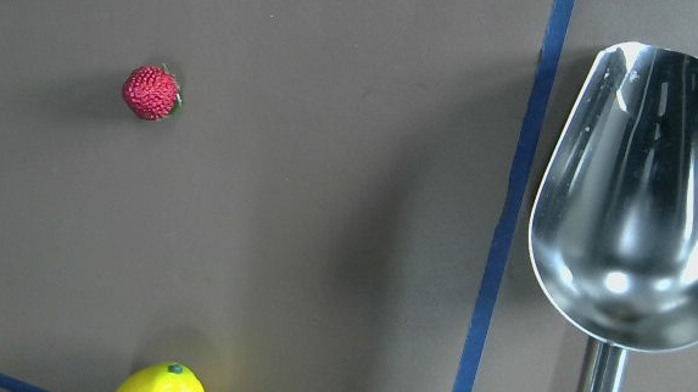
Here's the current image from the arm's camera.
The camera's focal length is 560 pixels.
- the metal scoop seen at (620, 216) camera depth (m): 0.275
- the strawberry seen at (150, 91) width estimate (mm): 30
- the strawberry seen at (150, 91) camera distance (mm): 324
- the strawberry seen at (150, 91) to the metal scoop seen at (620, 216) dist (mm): 257
